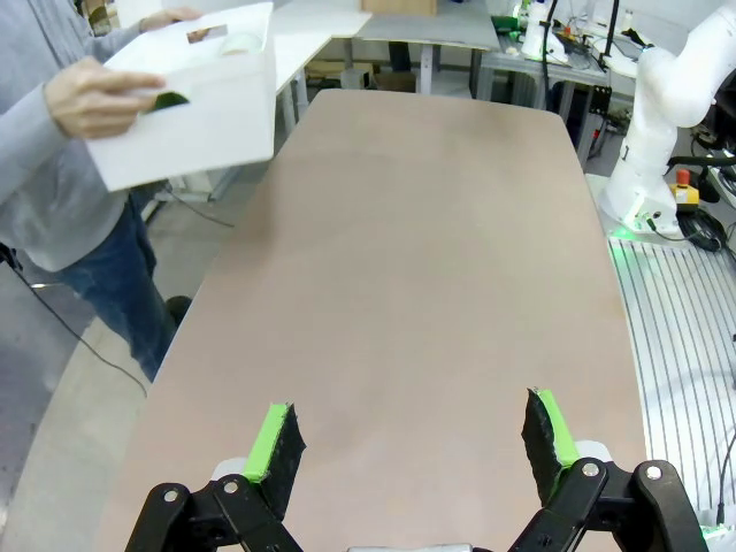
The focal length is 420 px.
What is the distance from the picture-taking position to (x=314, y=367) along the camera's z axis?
0.480m

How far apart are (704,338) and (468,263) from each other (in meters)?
0.551

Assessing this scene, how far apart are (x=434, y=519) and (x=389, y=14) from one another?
2275mm

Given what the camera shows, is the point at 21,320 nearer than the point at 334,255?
No

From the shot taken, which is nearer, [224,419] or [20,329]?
[224,419]

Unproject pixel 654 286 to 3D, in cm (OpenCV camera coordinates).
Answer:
(59.6, 0.8, 73.1)

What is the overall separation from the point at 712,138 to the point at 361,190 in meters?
4.580

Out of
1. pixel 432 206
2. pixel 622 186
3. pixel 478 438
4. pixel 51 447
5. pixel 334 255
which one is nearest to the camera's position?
pixel 478 438

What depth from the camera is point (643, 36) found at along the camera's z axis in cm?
202.3

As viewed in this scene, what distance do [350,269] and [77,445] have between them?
1488 mm

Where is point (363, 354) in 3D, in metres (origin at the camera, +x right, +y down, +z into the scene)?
(-0.007, 0.085, 0.491)

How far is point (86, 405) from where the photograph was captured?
55.00 inches

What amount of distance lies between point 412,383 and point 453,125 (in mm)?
612

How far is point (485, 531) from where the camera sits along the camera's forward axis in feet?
1.153

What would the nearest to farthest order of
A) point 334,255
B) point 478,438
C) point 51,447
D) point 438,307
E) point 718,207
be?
point 478,438 → point 438,307 → point 334,255 → point 51,447 → point 718,207

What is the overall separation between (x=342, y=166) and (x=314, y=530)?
1.976 feet

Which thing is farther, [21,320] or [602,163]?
[602,163]

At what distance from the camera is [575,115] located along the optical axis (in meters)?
2.049

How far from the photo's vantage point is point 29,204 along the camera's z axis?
18.78 inches

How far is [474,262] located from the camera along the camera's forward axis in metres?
0.585

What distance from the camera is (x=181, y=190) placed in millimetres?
2269

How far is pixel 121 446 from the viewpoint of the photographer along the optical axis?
1295 mm

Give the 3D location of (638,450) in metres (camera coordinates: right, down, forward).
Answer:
(0.314, 0.195, 0.389)
